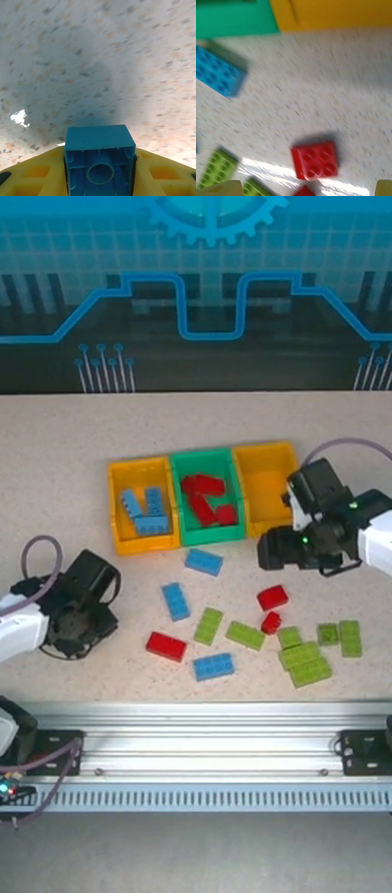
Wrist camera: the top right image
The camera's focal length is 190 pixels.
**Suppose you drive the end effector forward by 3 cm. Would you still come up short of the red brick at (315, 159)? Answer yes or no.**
Yes.

